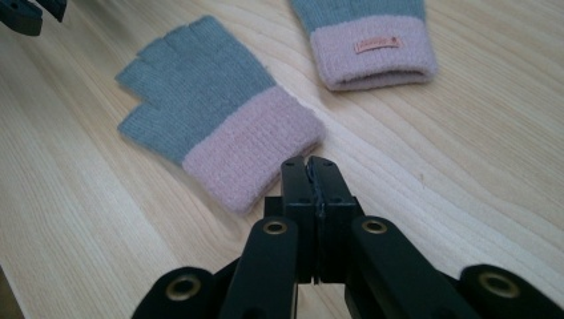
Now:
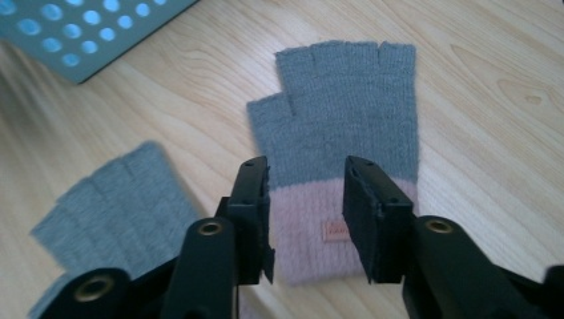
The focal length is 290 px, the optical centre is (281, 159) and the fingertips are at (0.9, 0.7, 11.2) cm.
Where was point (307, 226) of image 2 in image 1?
[343, 46]
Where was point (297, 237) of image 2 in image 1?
[336, 50]
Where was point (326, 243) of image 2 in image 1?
[358, 54]
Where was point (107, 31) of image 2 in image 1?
out of view
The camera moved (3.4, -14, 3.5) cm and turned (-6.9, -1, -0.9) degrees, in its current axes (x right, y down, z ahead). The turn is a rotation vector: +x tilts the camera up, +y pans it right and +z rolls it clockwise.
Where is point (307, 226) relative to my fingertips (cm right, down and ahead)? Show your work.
In image 1: (343, 46)
Lens distortion: small
With the camera's turn undone = (343, 46) rotated by (6.9, 1, 0.9) degrees = (354, 4)
Parallax in y = 4 - 226 = -222 px
Pixels from centre = 4 - 159 = -155 px
Depth = (focal length · move down - pixels from centre · move ahead) / parallax = (290 · (-14) - (-155) · 3.5) / (-222) = (-4060 - (-542.5)) / (-222) = -3517.5 / (-222) = 15.8 cm
Right of the camera = (x - centre x) · depth / focal length = (307 - 281) · 15.8 / 290 = 1.4 cm
Down from the camera = (y - centre y) · depth / focal length = (226 - 159) · 15.8 / 290 = 3.7 cm
Offset = (right, down, depth) - fingertips = (1.4, 3.7, 15.8) - (0.9, 0.7, 11.2) = (0.5, 3.0, 4.6) cm
Would closing now pinch that exact spot? no
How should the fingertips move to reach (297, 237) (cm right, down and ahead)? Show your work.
In image 1: (336, 50)
Lens distortion: small
With the camera's turn undone = (336, 50) rotated by (6.9, 1, 0.9) degrees = (347, 9)
Parallax in y = 9 - 237 = -228 px
Pixels from centre = 9 - 159 = -150 px
Depth = (focal length · move down - pixels from centre · move ahead) / parallax = (290 · (-14) - (-150) · 3.5) / (-228) = (-4060 - (-525)) / (-228) = -3535 / (-228) = 15.5 cm
Right of the camera = (x - centre x) · depth / focal length = (297 - 281) · 15.5 / 290 = 0.9 cm
Down from the camera = (y - centre y) · depth / focal length = (237 - 159) · 15.5 / 290 = 4.2 cm
Offset = (right, down, depth) - fingertips = (0.9, 4.2, 15.5) - (0.9, 0.7, 11.2) = (0.0, 3.5, 4.3) cm
Would closing now pinch that exact spot? no
